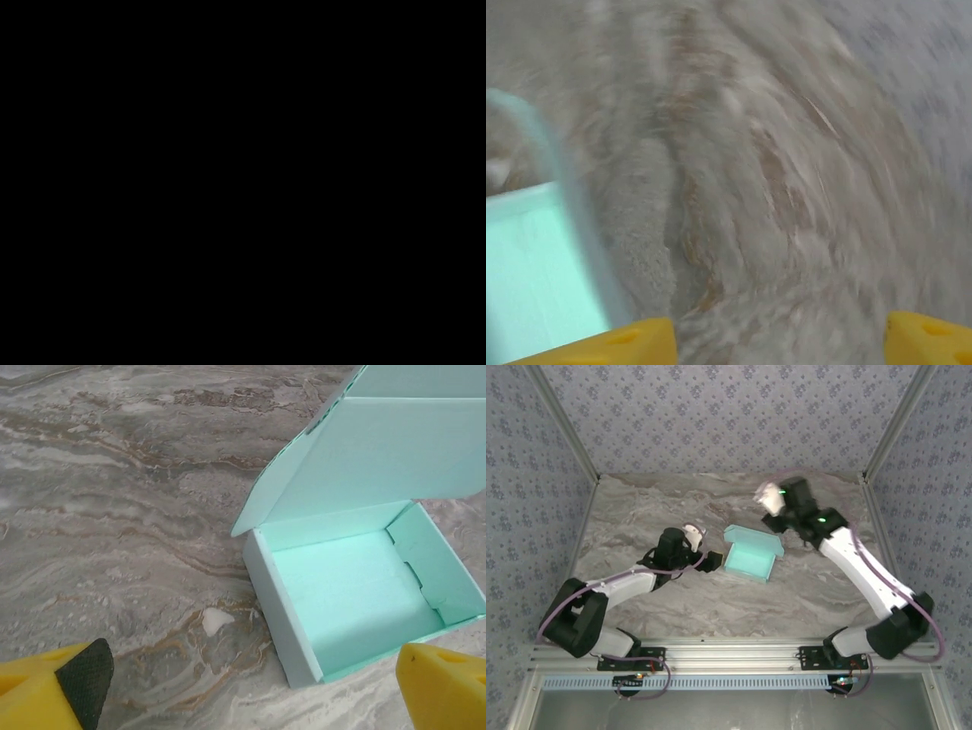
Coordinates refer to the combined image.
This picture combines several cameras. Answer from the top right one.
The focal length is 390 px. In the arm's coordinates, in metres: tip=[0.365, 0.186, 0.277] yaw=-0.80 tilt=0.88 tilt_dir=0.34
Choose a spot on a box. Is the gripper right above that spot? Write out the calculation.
Box: pixel (516, 275)
Spot straight below the gripper: (633, 325)
Gap right in the image ≈ -0.088 m
Gap up in the image ≈ 0.038 m
Image right, in the arm's axes = (cos(yaw), sin(yaw)) = (cos(-0.80), sin(-0.80)) = (0.697, -0.717)
Image up, in the arm's axes = (-sin(yaw), cos(yaw)) = (0.717, 0.697)
Move = gap right * image right + gap up * image up = -0.088 * (0.697, -0.717) + 0.038 * (0.717, 0.697) = (-0.034, 0.090) m
Goal = tip + move = (0.365, 0.186) + (-0.034, 0.090) = (0.331, 0.276) m
Distance to move = sqrt((-0.034)^2 + 0.090^2) = 0.096 m
Lined up (within 0.02 m)? 0.096 >= 0.02, so no
